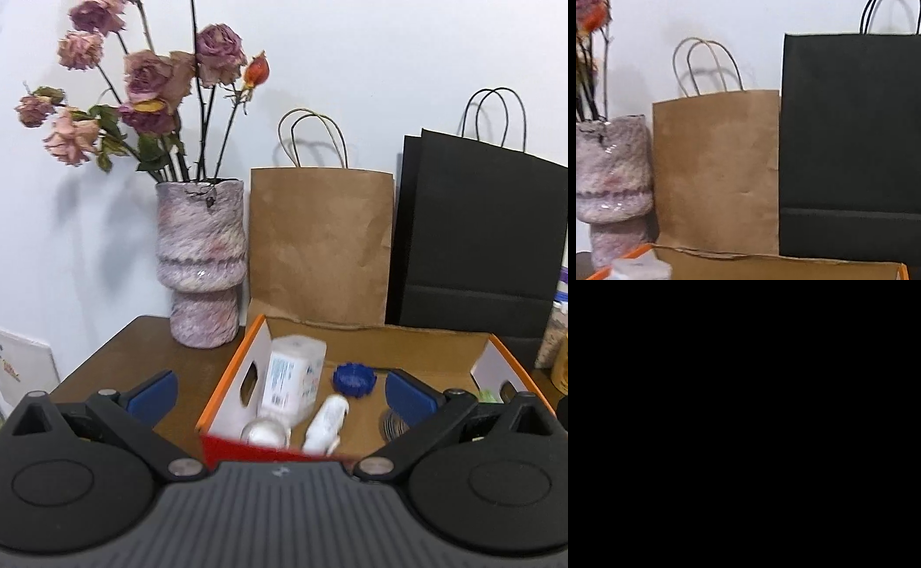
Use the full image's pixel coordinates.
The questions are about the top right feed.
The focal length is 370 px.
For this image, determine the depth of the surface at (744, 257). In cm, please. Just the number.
42.8

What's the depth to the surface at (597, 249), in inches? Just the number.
20.6

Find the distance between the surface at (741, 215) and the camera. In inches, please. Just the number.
18.7

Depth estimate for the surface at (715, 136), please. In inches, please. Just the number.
19.5

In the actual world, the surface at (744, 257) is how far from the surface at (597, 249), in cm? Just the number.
25.3

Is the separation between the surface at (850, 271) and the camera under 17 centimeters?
No

